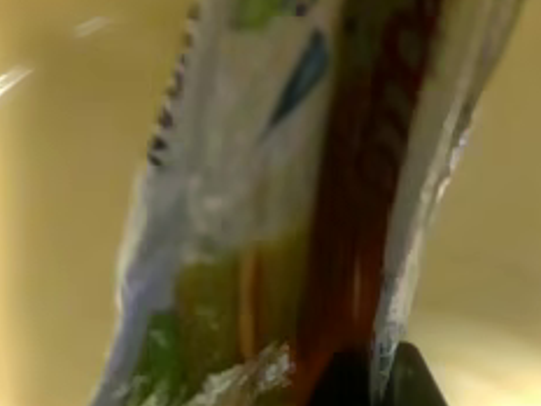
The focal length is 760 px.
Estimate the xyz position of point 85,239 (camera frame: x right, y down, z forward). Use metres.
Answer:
(-0.024, 0.004, 0.103)

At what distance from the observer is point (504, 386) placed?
4.01 inches

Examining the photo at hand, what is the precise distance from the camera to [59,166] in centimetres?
10.1

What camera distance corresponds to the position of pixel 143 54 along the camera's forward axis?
0.317 ft

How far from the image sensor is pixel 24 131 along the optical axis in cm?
10.1

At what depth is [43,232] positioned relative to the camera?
10.4cm

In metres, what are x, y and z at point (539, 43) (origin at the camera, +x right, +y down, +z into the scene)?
(0.035, -0.021, 0.093)

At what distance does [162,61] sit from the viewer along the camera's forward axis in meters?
0.096

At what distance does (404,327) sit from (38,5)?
62 millimetres

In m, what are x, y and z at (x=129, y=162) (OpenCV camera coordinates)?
(-0.018, -0.005, 0.100)

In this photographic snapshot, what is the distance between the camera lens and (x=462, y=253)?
10.0cm

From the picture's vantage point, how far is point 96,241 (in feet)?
0.339

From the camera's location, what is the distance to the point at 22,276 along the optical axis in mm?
105
